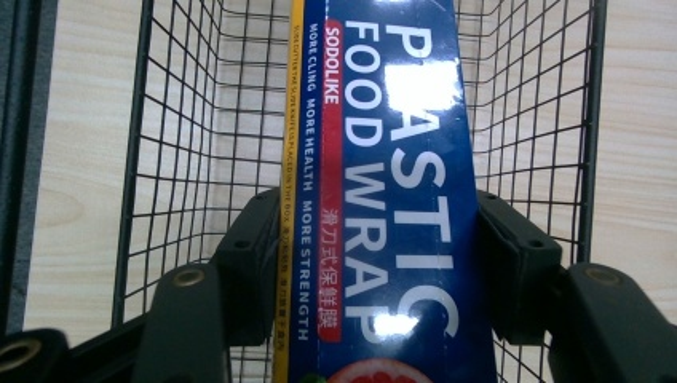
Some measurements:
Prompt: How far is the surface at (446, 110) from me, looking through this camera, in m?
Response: Roughly 0.089 meters.

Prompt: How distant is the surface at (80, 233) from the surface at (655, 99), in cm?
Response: Roughly 32.6 centimeters.

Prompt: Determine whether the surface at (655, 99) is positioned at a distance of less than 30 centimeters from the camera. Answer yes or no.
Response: Yes.

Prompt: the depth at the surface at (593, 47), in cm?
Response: Roughly 11.5 centimeters.

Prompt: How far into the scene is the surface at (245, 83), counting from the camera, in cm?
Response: Roughly 18.2 centimeters.

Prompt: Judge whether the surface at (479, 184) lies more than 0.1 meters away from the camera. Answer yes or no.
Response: Yes.

